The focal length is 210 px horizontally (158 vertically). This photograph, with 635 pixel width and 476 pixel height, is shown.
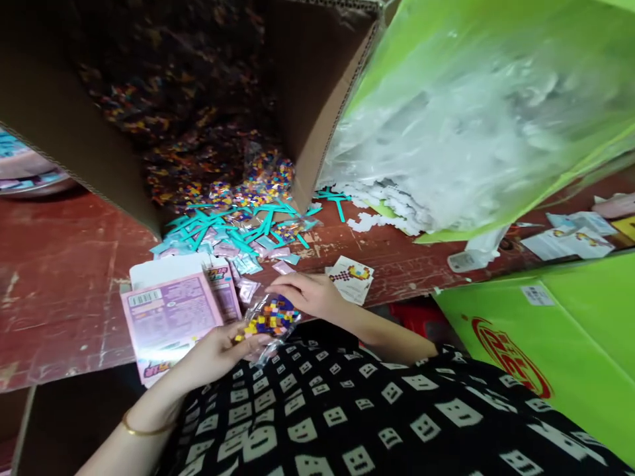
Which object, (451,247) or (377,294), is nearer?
(377,294)

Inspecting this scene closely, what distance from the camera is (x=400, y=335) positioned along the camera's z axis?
1.012 ft

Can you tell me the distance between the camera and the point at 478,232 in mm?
462

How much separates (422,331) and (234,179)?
111.2 cm

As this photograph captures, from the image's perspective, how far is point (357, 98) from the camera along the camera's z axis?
436mm

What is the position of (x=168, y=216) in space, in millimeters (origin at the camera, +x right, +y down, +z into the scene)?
(-358, -69, 469)

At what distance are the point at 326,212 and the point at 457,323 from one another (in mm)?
600

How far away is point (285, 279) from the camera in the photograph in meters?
0.27

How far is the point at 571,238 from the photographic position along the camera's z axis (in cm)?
58.4

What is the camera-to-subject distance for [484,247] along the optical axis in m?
0.62

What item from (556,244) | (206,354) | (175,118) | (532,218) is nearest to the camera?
(206,354)

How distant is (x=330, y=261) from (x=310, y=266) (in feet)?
0.17

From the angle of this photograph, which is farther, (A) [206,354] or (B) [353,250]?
(B) [353,250]

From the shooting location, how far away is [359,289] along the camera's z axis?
47.1 centimetres

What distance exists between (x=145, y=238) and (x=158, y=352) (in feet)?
1.03

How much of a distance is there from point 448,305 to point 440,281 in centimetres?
20.7

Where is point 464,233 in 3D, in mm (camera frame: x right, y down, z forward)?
(321, -14, 483)

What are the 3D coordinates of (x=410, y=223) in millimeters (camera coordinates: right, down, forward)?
(252, -54, 591)

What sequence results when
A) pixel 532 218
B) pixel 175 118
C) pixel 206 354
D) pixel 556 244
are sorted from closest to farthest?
pixel 206 354 < pixel 175 118 < pixel 556 244 < pixel 532 218

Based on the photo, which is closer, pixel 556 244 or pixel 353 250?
pixel 353 250

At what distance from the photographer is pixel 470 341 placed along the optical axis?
2.113 feet

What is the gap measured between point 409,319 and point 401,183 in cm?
91.1

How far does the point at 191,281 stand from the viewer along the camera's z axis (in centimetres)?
36.1
